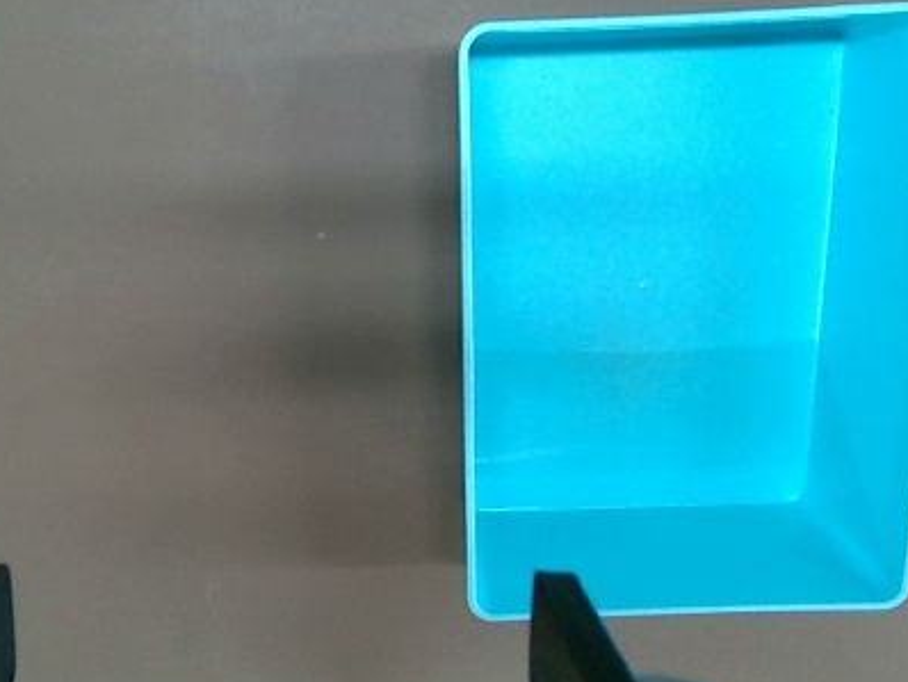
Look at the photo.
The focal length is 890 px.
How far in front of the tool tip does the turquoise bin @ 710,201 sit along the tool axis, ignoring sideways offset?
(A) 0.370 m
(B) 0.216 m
(A) 0.370 m
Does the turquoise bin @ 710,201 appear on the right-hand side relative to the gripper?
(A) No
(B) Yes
(B) Yes
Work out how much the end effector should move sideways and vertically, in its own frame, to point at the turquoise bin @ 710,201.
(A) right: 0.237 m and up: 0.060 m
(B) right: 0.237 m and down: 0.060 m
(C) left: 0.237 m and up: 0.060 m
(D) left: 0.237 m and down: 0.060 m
(A) right: 0.237 m and up: 0.060 m
